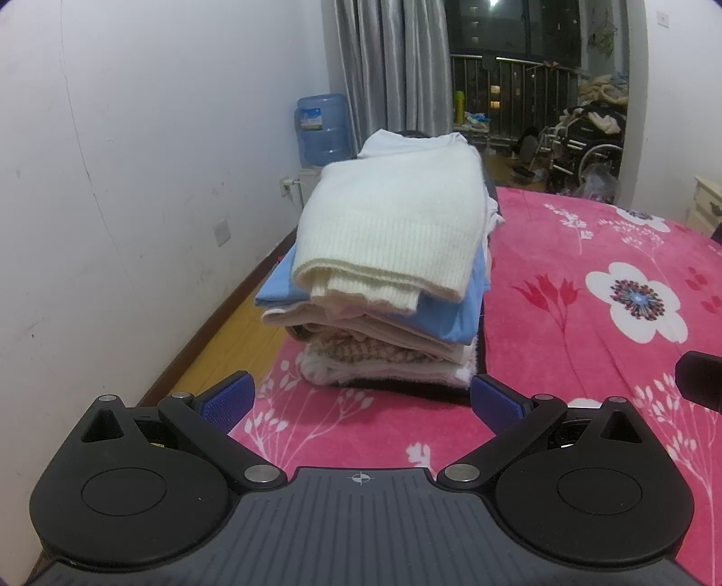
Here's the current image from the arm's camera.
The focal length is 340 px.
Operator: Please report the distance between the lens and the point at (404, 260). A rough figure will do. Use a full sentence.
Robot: Seen from the camera, the point at (404, 260) lies at a depth of 0.28 m.
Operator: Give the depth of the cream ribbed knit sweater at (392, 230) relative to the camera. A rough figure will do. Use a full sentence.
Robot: The cream ribbed knit sweater at (392, 230) lies at roughly 0.29 m from the camera.
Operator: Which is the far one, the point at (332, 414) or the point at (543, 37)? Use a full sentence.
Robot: Of the point at (332, 414) and the point at (543, 37), the more remote from the camera is the point at (543, 37).
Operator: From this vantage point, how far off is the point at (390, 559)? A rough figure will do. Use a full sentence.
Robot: The distance from the camera to the point at (390, 559) comes out to 0.04 m.
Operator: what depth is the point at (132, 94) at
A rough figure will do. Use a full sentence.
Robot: Relative to the camera, the point at (132, 94) sits at a depth of 0.64 m.
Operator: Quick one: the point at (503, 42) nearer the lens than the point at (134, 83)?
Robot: no
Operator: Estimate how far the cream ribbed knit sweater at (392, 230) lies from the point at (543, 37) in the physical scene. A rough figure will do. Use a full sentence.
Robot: Taking depth into account, the point at (543, 37) and the cream ribbed knit sweater at (392, 230) are 3.38 m apart.
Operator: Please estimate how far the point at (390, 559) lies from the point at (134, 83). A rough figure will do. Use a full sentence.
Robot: The 3D distance between the point at (390, 559) and the point at (134, 83) comes to 1.08 m.
